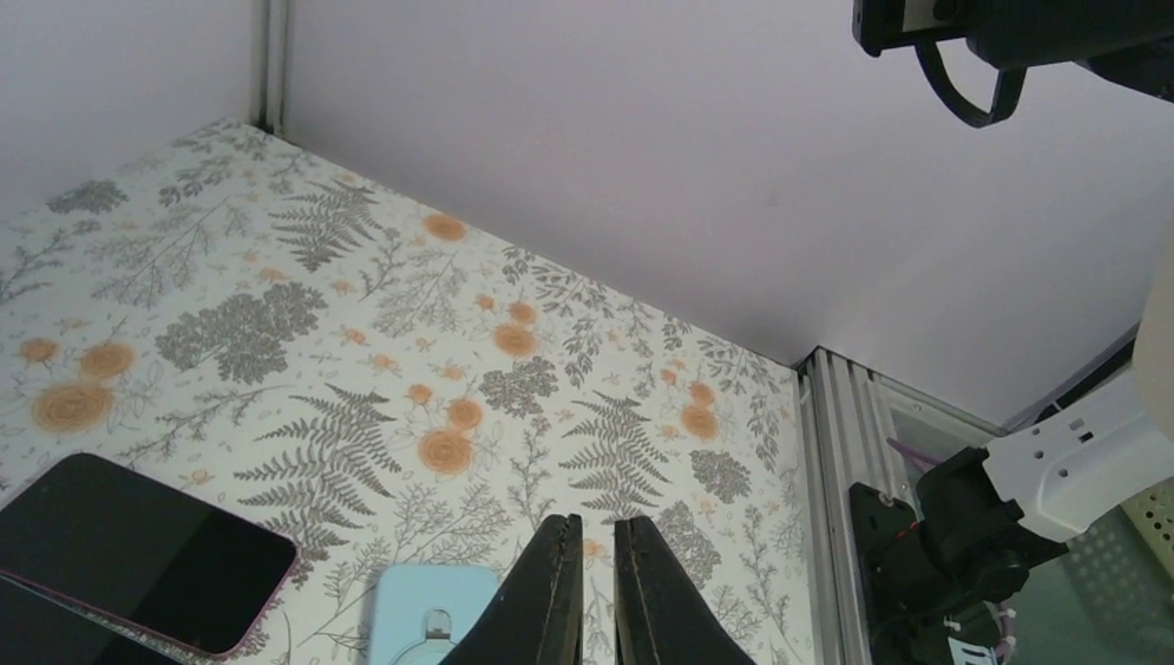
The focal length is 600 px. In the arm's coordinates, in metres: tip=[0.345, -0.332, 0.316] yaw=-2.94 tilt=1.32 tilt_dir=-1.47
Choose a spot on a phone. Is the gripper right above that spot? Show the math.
Phone: pixel (132, 550)
Going straight down, the gripper lands: below the image
Gap right in the image: about -0.171 m
Gap up in the image: about 0.120 m
Image right, in the arm's axes = (cos(yaw), sin(yaw)) = (cos(-2.94), sin(-2.94)) = (-0.980, -0.200)
Image up, in the arm's axes = (-sin(yaw), cos(yaw)) = (0.200, -0.980)
Move = gap right * image right + gap up * image up = -0.171 * (-0.980, -0.200) + 0.120 * (0.200, -0.980) = (0.192, -0.083) m
Target = tip + move = (0.345, -0.332) + (0.192, -0.083) = (0.537, -0.415) m
Distance to move = sqrt(0.192^2 + (-0.083)^2) = 0.209 m
Lined up (within 0.02 m)? 0.209 >= 0.02, so no
